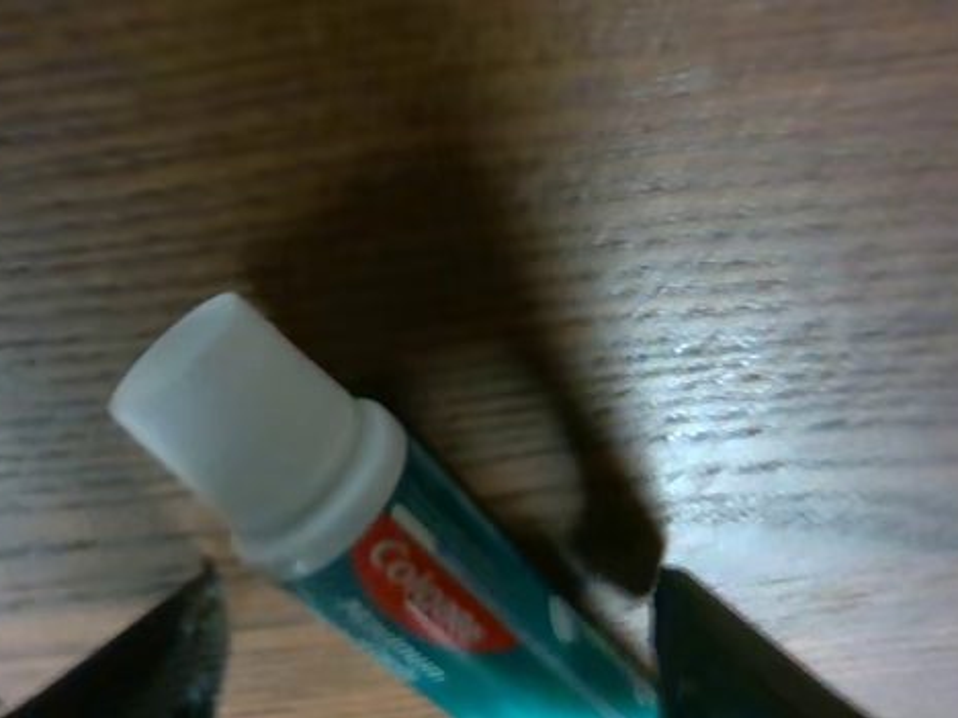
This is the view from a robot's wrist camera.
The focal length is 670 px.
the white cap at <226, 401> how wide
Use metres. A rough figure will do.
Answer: about 0.02 m
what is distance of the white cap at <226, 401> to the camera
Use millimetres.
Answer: about 60 mm
